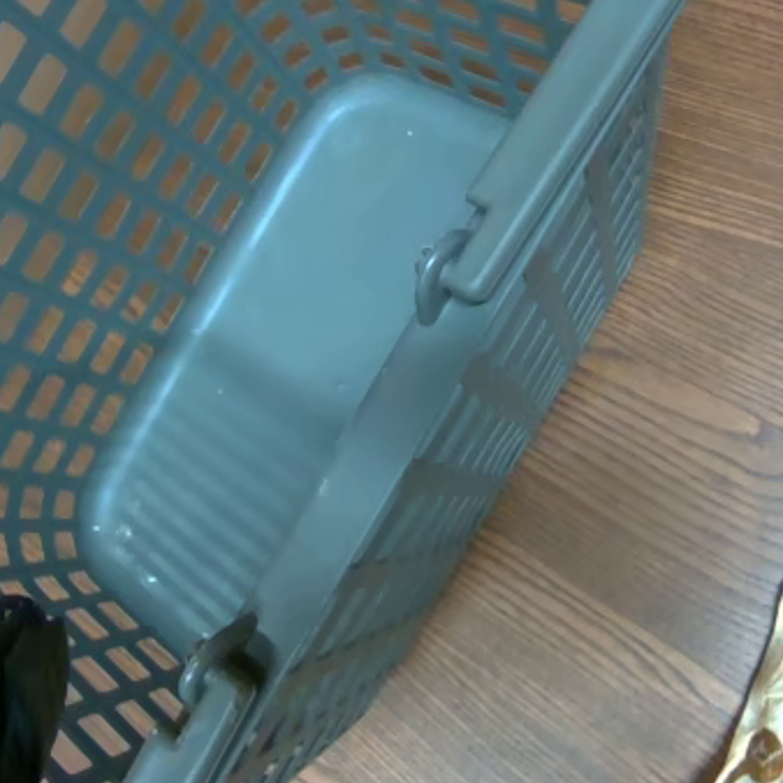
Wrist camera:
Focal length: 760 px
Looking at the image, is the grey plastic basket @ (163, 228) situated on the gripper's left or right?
Left

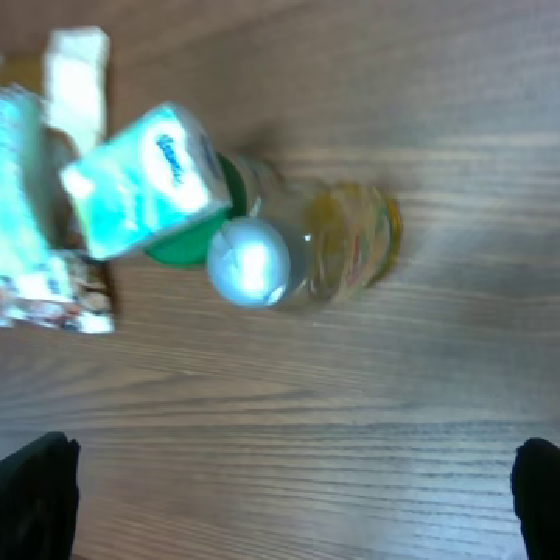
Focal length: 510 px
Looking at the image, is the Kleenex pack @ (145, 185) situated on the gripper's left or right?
Left

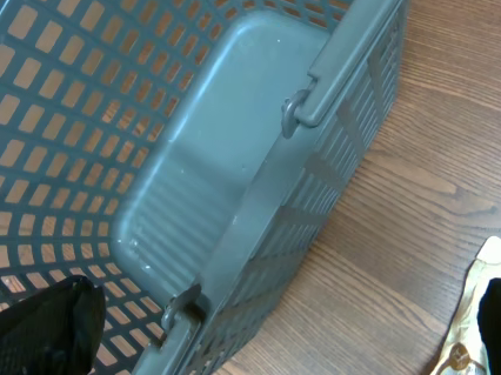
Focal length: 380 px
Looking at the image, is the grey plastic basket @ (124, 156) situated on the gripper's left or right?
Left

